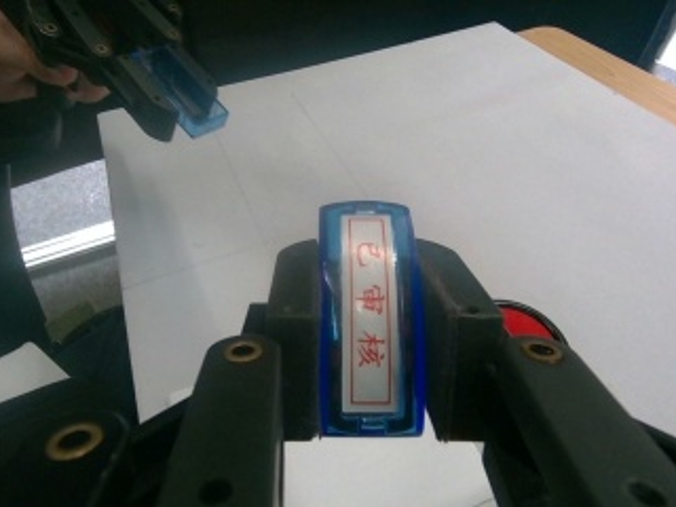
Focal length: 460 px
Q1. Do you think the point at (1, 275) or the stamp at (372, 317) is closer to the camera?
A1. The stamp at (372, 317)

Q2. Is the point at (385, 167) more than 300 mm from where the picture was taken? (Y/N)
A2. Y

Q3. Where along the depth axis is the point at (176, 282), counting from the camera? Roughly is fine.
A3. About 324 mm

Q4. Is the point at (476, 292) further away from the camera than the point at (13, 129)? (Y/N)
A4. N

